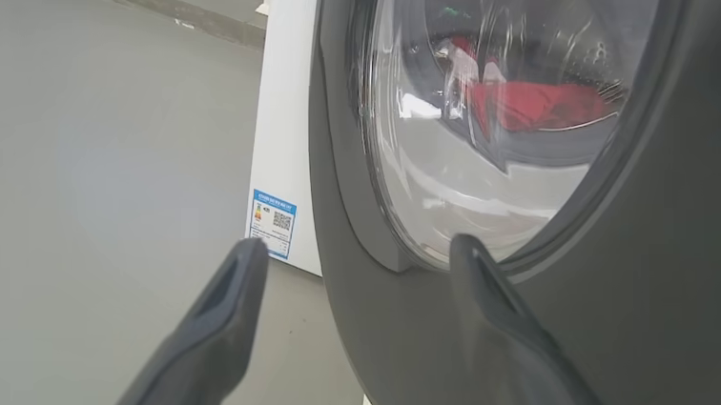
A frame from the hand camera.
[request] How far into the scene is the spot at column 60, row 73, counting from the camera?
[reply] I'd estimate 108.7 centimeters.
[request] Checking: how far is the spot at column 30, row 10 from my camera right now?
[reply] Roughly 132.2 centimeters.
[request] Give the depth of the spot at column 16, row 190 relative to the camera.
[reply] 76.0 centimeters from the camera.
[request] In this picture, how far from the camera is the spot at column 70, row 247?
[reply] Close to 69.2 centimeters.
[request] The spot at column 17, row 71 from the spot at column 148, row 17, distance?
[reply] The distance is about 50.7 centimeters.
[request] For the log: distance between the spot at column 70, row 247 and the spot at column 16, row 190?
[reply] It's about 17.5 centimeters.
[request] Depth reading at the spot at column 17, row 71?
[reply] It's 105.1 centimeters away.
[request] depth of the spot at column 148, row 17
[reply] The spot at column 148, row 17 sits about 145.5 centimeters away.
